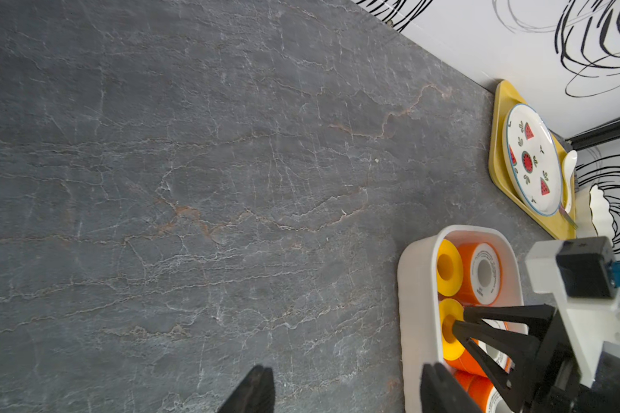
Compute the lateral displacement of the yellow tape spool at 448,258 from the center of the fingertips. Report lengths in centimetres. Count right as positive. +11.5
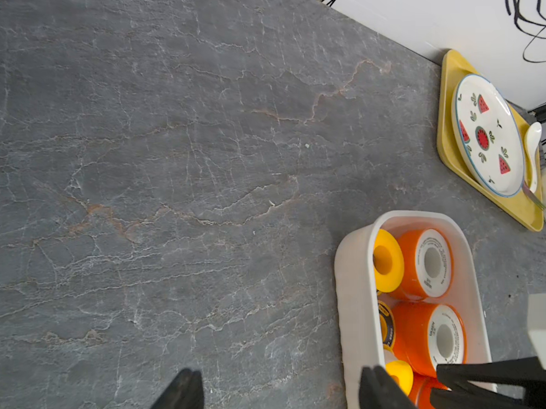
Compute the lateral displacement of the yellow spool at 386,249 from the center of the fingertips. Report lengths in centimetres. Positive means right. +10.8
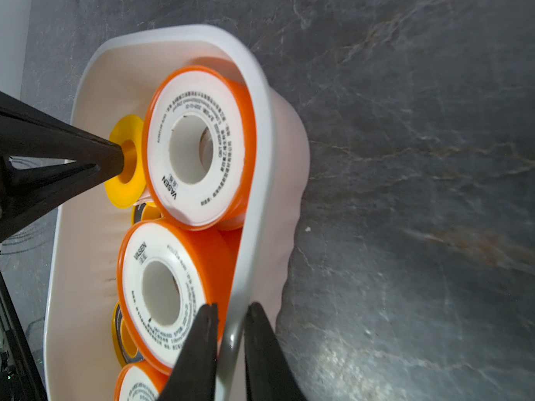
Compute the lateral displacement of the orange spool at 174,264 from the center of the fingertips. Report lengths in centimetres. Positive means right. -2.8
